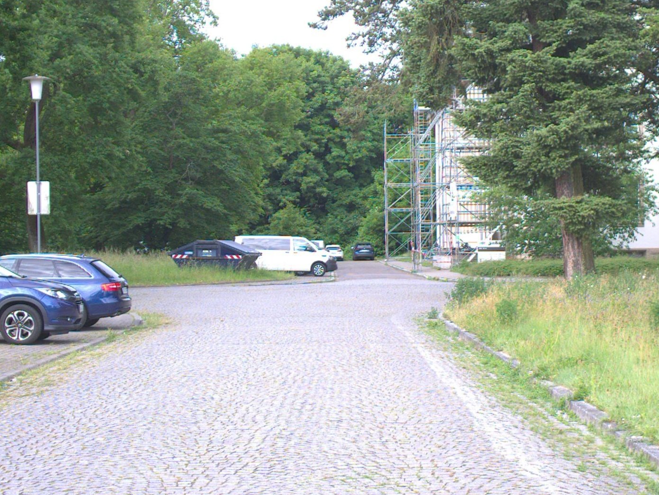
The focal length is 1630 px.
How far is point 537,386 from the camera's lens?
711 inches

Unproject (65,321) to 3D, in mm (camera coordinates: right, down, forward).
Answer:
(-4251, 1175, 26206)

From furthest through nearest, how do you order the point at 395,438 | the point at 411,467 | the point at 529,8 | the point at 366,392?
1. the point at 529,8
2. the point at 366,392
3. the point at 395,438
4. the point at 411,467

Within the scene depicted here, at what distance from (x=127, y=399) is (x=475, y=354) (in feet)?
27.1

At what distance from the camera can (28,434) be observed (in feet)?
44.8

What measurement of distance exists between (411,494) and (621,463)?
232 cm

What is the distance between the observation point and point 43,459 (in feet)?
39.0

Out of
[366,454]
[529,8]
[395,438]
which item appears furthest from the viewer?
[529,8]

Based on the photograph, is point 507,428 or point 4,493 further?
point 507,428

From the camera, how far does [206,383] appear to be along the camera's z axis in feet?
59.2

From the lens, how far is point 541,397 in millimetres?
17429

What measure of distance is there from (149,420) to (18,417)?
4.95ft

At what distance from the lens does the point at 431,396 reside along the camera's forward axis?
1656 cm

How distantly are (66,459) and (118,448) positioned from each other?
1.98ft

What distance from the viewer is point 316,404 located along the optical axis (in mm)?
15658

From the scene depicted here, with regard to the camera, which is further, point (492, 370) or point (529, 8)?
point (529, 8)

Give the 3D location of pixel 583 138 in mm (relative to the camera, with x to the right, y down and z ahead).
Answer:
(5670, -2423, 36297)

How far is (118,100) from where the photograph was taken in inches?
3142

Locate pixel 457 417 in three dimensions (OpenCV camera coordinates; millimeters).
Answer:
(1140, 1505, 14491)

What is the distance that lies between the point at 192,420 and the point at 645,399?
13.0 feet

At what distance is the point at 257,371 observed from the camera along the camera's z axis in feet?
64.4

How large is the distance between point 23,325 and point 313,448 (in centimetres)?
1471

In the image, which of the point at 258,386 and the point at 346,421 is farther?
the point at 258,386
